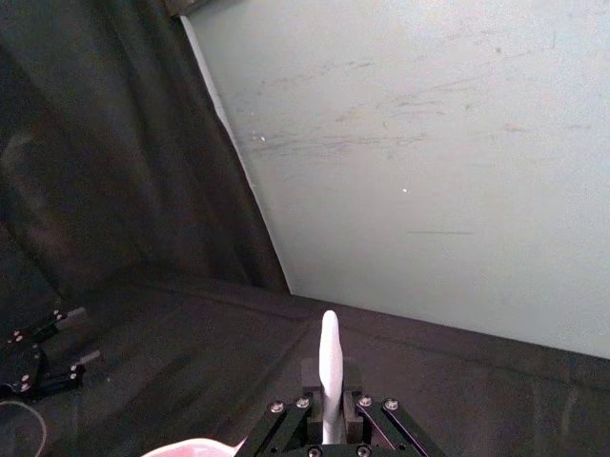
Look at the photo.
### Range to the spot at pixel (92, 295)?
about 32.0 inches

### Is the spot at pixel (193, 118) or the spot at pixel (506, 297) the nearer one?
the spot at pixel (506, 297)

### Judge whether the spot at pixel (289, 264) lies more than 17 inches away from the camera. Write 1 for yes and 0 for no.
1

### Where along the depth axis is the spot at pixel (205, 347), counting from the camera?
about 20.5 inches

